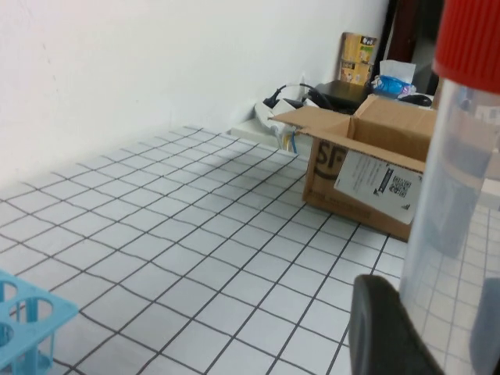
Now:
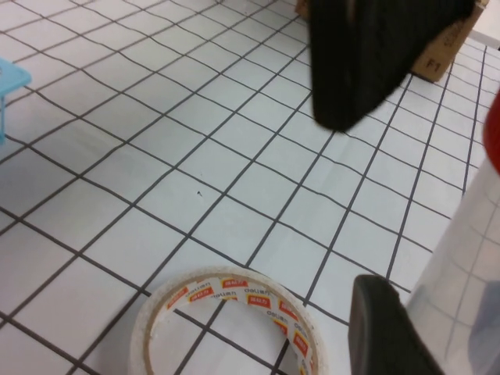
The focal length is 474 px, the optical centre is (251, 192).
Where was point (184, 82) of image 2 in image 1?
[209, 282]
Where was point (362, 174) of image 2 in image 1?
hidden
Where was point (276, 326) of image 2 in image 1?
out of view
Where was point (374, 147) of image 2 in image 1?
hidden
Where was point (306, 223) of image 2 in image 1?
out of view
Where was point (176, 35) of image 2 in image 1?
[200, 237]
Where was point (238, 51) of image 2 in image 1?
[255, 244]
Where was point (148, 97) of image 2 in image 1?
[177, 303]
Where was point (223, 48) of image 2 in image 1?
[242, 243]
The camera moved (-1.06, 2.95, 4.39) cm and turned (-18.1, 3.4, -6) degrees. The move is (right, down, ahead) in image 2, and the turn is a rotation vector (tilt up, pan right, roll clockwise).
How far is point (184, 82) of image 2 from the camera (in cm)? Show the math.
Match in image 1: (209, 282)
Lens distortion: small
Corrected for the turn = (209, 282) rotated by (18.1, -3.4, 6) degrees = (179, 125)
Shift in y = 125 − 82 = 43 px
Pixels from centre = 125 − 192 = -67 px
Depth = (focal length × move down − pixels from centre × move ahead) ÷ shift = (474 × 2.95 − (-67) × 4.39) ÷ 43 = (1398.3 − (-294.13)) ÷ 43 = 1692.43 ÷ 43 = 39.4 cm
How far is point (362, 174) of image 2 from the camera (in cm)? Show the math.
Match in image 1: hidden, so can't triangulate
Depth by eye ≈ 36.4 cm
